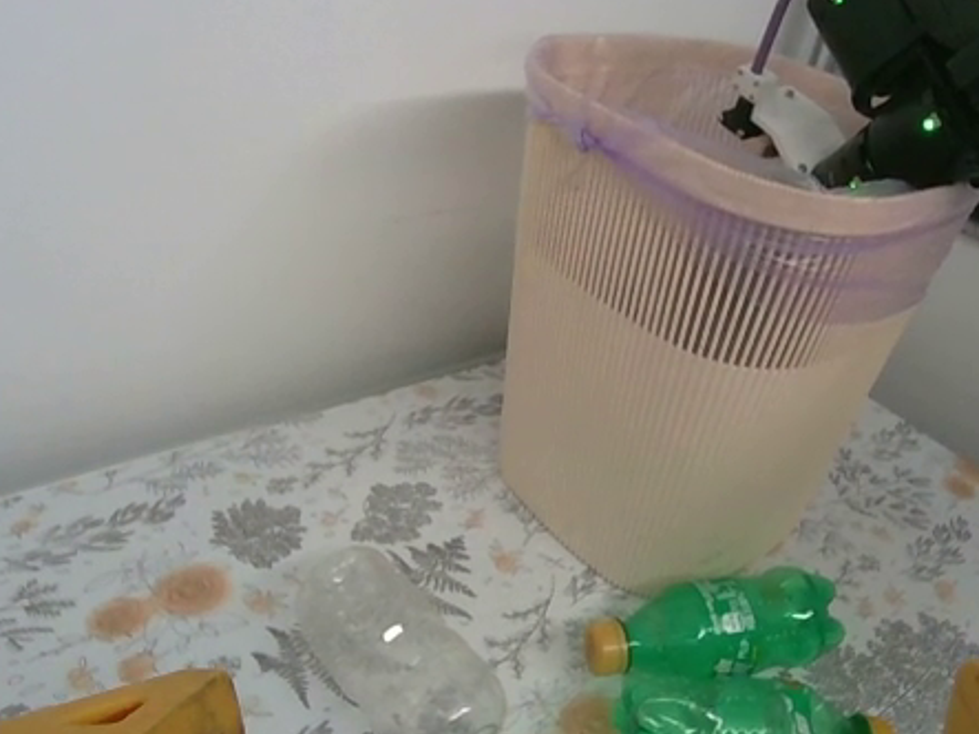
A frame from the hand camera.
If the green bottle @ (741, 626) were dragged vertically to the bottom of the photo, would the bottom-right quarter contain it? Yes.
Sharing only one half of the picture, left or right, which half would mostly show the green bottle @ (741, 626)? Right.
